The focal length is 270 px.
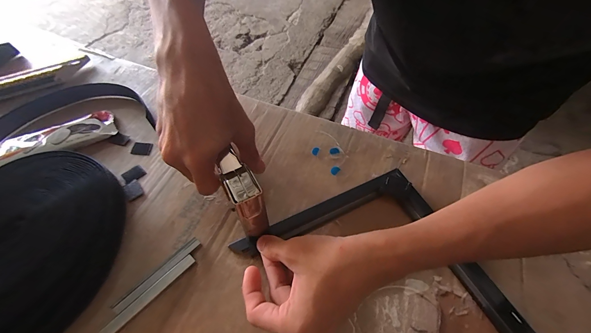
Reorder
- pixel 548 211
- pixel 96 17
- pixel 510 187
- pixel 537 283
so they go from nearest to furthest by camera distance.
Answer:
pixel 548 211 < pixel 510 187 < pixel 537 283 < pixel 96 17

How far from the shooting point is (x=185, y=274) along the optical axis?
259mm

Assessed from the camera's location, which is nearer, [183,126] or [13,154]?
[183,126]

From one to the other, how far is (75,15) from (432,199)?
9.170 ft

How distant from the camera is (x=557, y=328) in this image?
0.225 meters

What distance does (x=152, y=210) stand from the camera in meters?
0.293

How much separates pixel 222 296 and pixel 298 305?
0.095 m

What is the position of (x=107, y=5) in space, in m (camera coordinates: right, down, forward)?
(-1.512, -1.294, 2.153)

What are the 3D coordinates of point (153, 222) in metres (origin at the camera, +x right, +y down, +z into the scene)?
(-0.151, 0.060, 0.285)

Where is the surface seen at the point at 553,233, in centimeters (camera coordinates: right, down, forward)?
(18.4, 4.8, 19.1)

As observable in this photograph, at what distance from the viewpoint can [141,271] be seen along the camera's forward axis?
0.840 feet

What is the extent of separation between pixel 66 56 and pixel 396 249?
105.71 inches

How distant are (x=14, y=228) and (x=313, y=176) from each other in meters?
0.301

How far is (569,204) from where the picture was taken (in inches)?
7.33

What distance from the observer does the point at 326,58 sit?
174.0 cm

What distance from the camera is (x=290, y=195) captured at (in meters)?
0.304

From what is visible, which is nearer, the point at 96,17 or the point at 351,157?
the point at 351,157

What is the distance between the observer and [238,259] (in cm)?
27.2

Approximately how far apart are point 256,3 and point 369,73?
6.649 ft

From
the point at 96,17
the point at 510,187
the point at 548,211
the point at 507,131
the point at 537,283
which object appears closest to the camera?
the point at 548,211

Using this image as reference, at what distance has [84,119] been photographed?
349mm

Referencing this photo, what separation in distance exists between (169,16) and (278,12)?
7.091 feet

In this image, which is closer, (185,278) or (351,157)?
(185,278)
